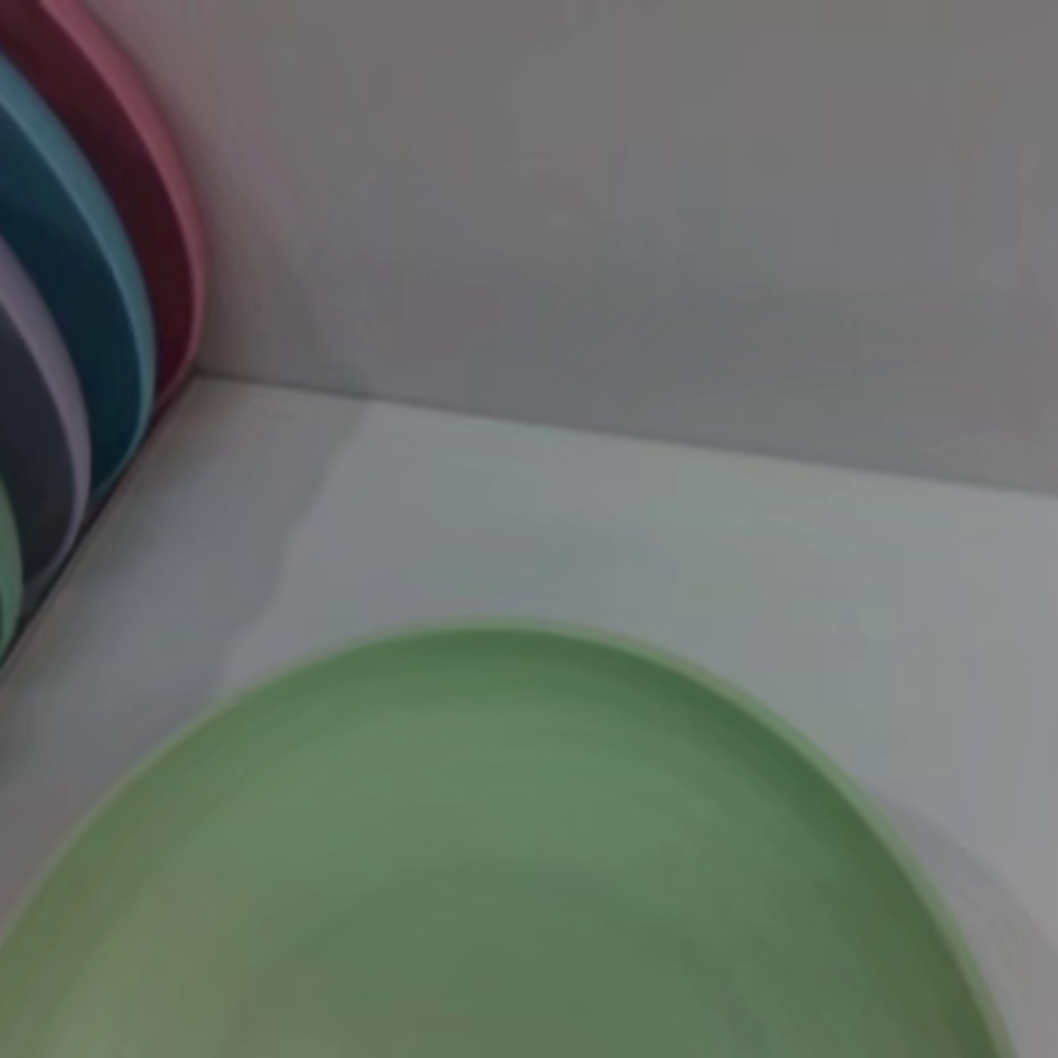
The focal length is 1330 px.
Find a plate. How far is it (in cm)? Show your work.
Position in the image: (38, 188)
Edges: (22, 265), (119, 224)
Size in pixels = √((119 - 22)² + (265 - 224)²) = 105 px
Physical size ≈ 2.6 cm
Distance = focal length · physical size / size in pixels = 1330 · 2.6 / 105 = 32.9 cm
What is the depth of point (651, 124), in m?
0.327
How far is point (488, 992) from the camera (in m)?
0.284
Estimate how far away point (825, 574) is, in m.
0.368
